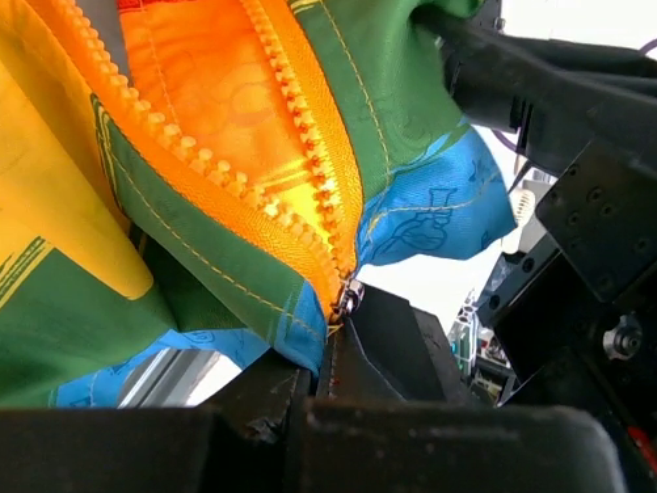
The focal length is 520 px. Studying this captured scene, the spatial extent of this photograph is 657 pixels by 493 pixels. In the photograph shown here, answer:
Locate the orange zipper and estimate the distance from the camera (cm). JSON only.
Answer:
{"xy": [249, 198], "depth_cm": 10.0}

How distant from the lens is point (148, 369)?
0.25m

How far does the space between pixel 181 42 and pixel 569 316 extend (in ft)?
0.48

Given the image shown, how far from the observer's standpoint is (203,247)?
0.327 feet

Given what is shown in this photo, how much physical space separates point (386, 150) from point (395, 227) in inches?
0.98

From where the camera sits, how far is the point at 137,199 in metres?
0.10

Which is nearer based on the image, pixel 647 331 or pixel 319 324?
pixel 319 324

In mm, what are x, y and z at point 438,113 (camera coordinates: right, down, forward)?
(26, -31, 122)

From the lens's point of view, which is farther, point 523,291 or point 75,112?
point 523,291

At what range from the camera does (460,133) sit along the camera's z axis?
125mm

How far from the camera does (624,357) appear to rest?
15.1cm

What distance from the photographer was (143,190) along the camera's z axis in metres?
0.10

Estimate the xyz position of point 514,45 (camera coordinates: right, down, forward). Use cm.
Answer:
(4.7, -5.1, 12.9)

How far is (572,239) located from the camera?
0.17m

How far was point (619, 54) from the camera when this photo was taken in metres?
0.15

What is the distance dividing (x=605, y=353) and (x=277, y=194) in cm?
11.9

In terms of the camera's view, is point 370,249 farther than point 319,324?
Yes
